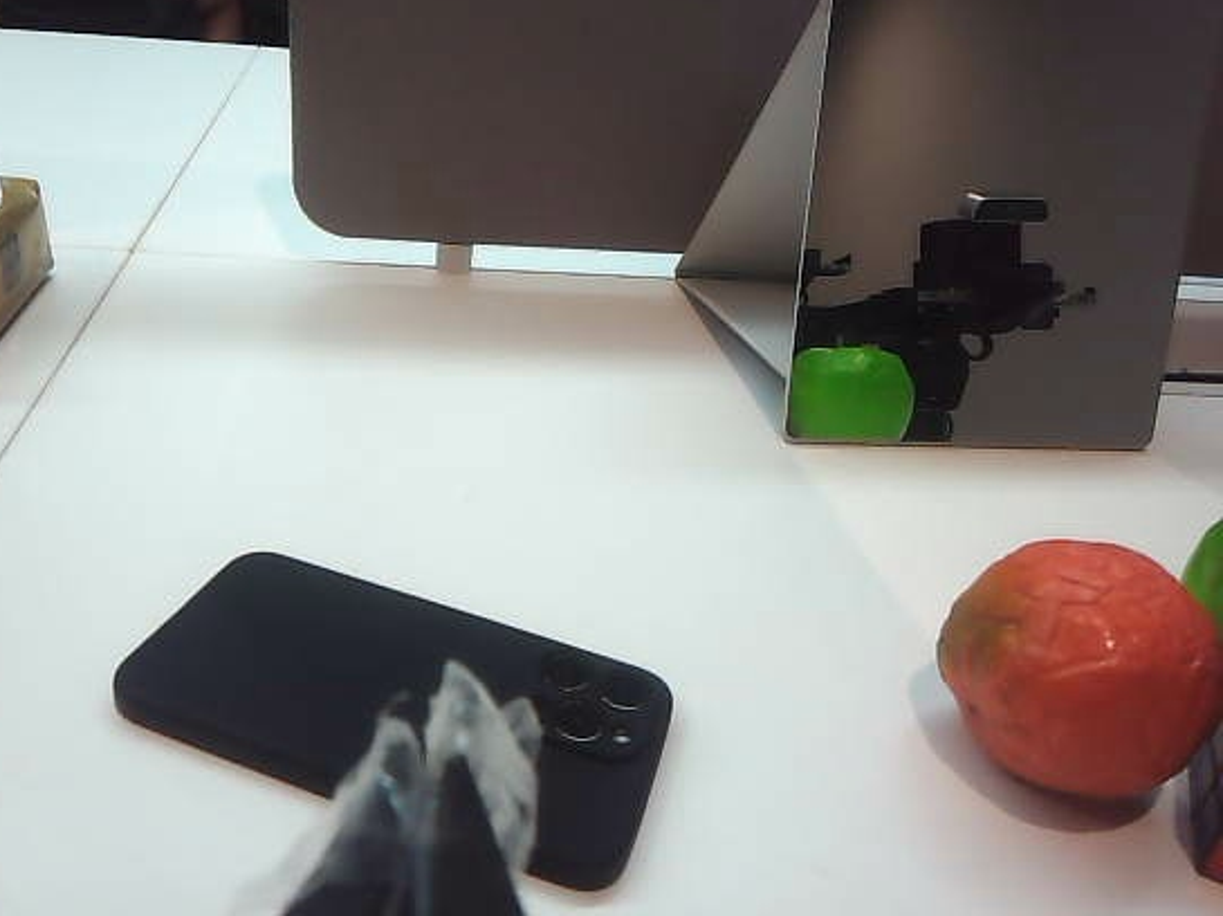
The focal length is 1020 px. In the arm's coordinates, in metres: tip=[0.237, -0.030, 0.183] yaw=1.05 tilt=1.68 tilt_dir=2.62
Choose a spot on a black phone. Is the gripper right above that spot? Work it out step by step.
Black phone: pixel (306, 681)
Where the gripper would land: below the image
Gap right in the image ≈ -0.052 m
Gap up in the image ≈ 0.180 m
Image right, in the arm's axes = (cos(yaw), sin(yaw)) = (cos(1.05), sin(1.05)) = (0.498, 0.867)
Image up, in the arm's axes = (-sin(yaw), cos(yaw)) = (-0.867, 0.498)
Move = gap right * image right + gap up * image up = -0.052 * (0.498, 0.867) + 0.180 * (-0.867, 0.498) = (-0.182, 0.045) m
Target = tip + move = (0.237, -0.030) + (-0.182, 0.045) = (0.055, 0.015) m
Length of the move = sqrt((-0.182)^2 + 0.045^2) = 0.187 m
Lined up (within 0.02 m)? 0.187 >= 0.02, so no
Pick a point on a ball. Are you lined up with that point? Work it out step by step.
Ball: pixel (1082, 667)
Where the gripper would land: below the image
Gap right in the image ≈ 0.167 m
Gap up in the image ≈ 0.157 m
Image right, in the arm's axes = (cos(yaw), sin(yaw)) = (cos(1.05), sin(1.05)) = (0.498, 0.867)
Image up, in the arm's axes = (-sin(yaw), cos(yaw)) = (-0.867, 0.498)
Move = gap right * image right + gap up * image up = 0.167 * (0.498, 0.867) + 0.157 * (-0.867, 0.498) = (-0.053, 0.223) m
Target = tip + move = (0.237, -0.030) + (-0.053, 0.223) = (0.184, 0.193) m
Length of the move = sqrt((-0.053)^2 + 0.223^2) = 0.229 m
Lined up (within 0.02 m)? 0.229 >= 0.02, so no
